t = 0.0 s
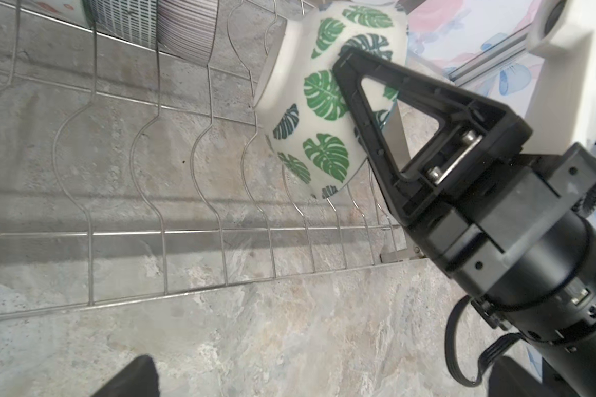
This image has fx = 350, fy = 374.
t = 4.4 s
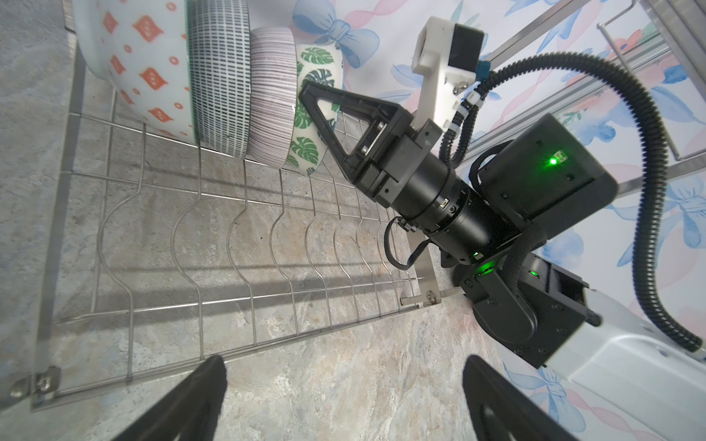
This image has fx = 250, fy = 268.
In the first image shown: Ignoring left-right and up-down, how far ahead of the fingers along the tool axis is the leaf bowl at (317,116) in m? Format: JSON {"value_m": 0.109}
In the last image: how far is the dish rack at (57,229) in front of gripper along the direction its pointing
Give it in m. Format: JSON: {"value_m": 0.094}
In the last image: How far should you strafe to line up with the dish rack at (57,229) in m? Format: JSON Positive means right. {"right_m": -0.201}
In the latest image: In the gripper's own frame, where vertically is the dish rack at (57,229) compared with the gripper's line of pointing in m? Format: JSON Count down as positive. {"down_m": -0.009}
